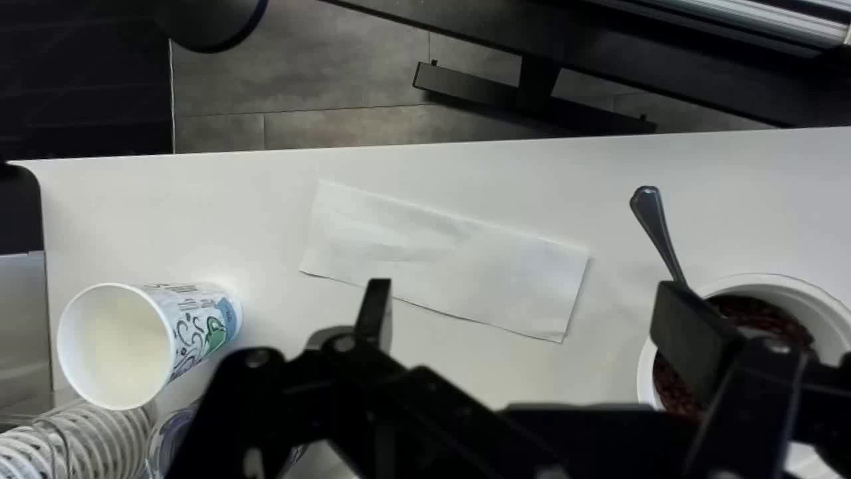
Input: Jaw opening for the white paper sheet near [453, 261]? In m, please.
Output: I'd say 0.082 metres.
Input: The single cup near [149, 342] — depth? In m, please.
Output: It's roughly 0.403 metres from the lens.
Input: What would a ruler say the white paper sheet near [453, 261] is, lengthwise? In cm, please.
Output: It's about 23.1 centimetres long.
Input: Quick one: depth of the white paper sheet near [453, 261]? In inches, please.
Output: About 15.9 inches.
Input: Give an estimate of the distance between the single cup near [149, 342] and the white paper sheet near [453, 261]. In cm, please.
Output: I get 25.9 centimetres.
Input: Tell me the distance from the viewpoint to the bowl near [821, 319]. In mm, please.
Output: Somewhere near 324 millimetres.
